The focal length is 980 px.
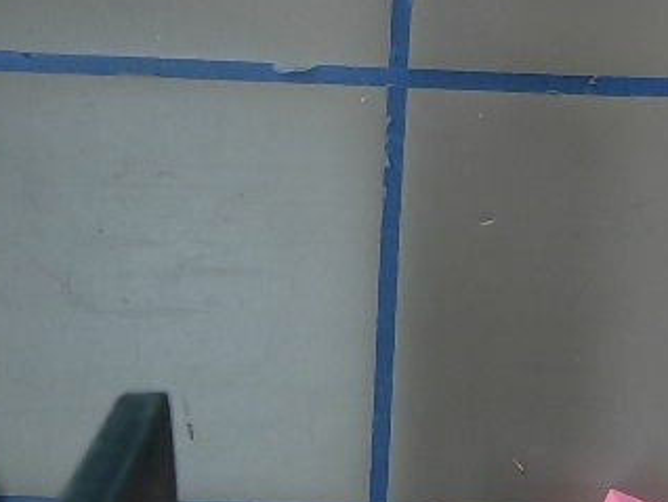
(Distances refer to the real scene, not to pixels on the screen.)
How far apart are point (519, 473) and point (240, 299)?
0.18m

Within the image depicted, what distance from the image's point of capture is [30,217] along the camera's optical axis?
0.52 m

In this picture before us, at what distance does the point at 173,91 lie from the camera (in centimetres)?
49.9

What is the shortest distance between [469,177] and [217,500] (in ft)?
0.72

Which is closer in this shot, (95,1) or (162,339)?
(95,1)

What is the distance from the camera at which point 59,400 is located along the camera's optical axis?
536mm

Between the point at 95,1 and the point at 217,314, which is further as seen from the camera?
the point at 217,314

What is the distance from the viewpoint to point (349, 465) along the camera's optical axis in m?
0.54

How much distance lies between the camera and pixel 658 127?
49.2 cm

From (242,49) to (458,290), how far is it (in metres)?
0.17

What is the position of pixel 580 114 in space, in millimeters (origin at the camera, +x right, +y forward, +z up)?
(126, 492, 70)

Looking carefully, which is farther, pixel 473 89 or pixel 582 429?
pixel 582 429

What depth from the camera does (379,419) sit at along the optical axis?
20.91 inches

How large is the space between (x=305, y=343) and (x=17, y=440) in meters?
0.16

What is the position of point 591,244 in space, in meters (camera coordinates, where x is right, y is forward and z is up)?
(0.134, 0.507, 0.003)

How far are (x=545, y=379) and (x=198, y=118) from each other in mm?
227

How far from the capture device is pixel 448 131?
497 millimetres

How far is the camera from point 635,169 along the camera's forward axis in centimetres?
49.7

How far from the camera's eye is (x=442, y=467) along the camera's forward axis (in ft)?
1.76

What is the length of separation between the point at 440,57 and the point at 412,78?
1.7 centimetres

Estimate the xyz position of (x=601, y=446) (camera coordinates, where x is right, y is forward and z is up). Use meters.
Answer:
(0.144, 0.529, -0.105)
